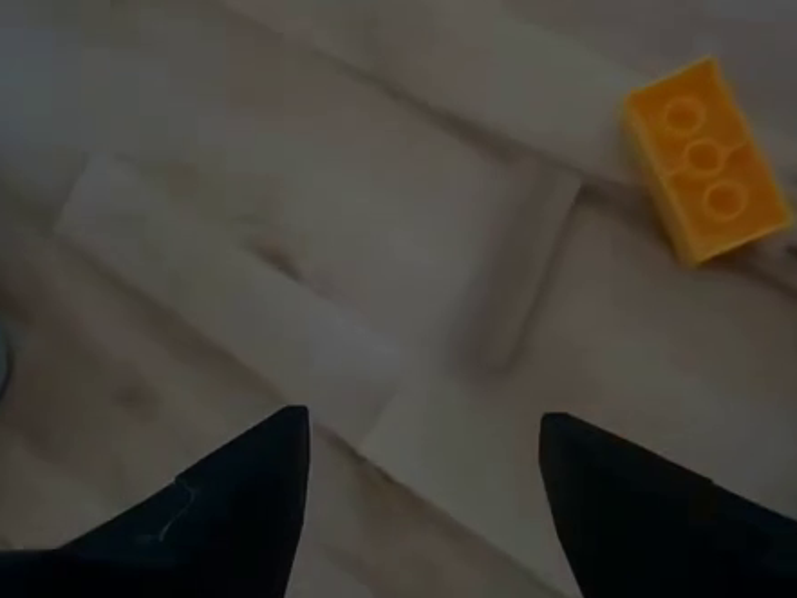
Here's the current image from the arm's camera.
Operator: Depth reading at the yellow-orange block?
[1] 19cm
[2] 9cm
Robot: [1] 19cm
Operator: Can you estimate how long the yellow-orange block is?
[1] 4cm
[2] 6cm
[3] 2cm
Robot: [2] 6cm
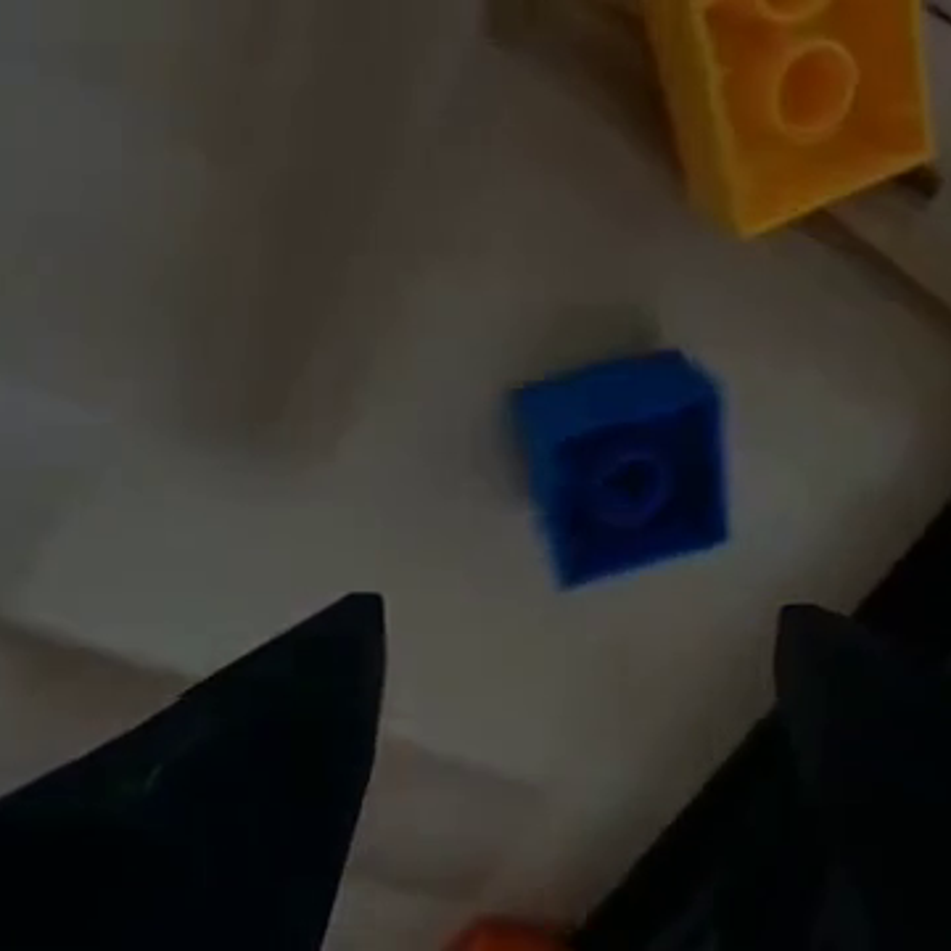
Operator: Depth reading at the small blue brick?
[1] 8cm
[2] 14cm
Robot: [2] 14cm
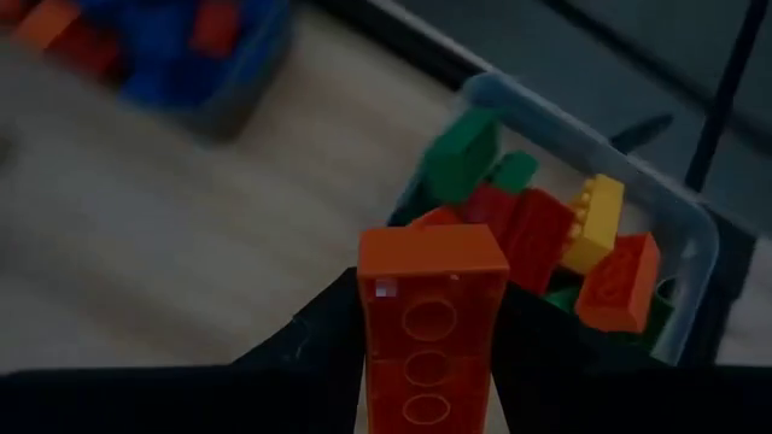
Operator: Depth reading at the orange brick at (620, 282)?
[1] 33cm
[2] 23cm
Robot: [2] 23cm
